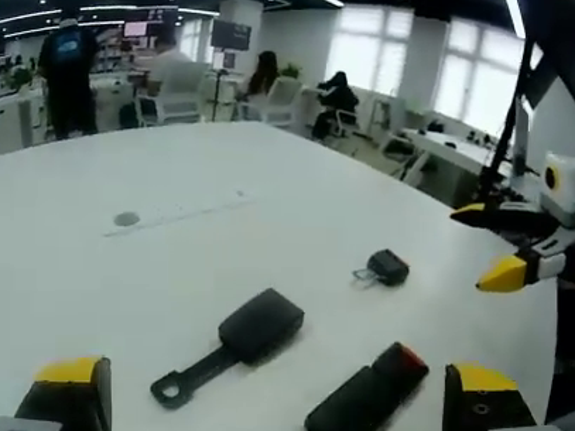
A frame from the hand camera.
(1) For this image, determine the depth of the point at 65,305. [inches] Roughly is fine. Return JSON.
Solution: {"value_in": 9}
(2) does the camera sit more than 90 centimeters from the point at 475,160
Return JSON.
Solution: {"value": true}
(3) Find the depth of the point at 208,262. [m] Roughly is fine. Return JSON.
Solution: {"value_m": 0.36}
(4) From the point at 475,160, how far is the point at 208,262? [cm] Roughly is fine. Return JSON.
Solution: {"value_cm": 192}
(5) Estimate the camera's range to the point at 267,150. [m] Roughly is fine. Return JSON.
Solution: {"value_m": 0.88}
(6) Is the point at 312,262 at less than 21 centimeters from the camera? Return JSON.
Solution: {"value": false}
